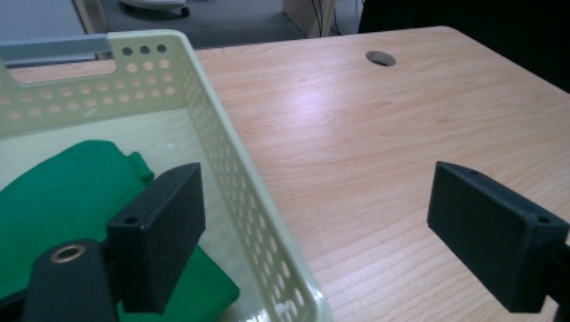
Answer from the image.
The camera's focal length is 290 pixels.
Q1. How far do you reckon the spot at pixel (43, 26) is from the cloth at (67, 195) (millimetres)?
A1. roughly 1341 mm

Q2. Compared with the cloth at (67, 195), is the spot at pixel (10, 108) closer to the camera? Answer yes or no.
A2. no

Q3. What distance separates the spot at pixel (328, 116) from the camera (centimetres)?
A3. roughly 34.9 cm

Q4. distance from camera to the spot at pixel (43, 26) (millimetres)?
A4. roughly 1115 mm

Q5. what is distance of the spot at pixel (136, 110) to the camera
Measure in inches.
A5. roughly 12.1 in

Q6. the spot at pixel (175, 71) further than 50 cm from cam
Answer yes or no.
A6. no

